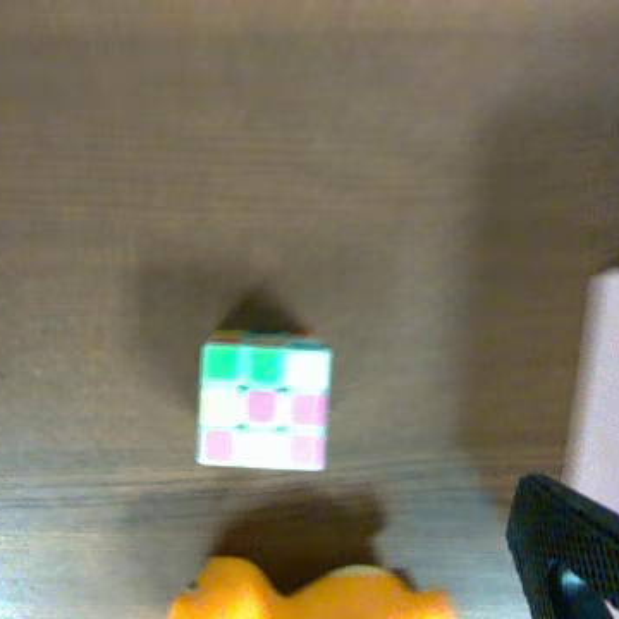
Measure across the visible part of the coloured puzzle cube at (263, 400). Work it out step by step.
Physical size ≈ 5.7 cm
Edges: (199, 397), (326, 404)
Apparent size = √((326 − 199)² + (404 − 397)²) = 127 px
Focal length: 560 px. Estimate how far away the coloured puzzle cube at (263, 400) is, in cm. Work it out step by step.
Depth = focal length × physical size ÷ apparent size = 560 × 5.7 ÷ 127 = 25.1 cm
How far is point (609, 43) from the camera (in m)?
0.288
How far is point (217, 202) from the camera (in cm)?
30.0
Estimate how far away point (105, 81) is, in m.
0.296
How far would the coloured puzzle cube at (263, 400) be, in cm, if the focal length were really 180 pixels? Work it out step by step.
Depth = focal length × physical size ÷ apparent size = 180 × 5.7 ÷ 127 = 8.1 cm
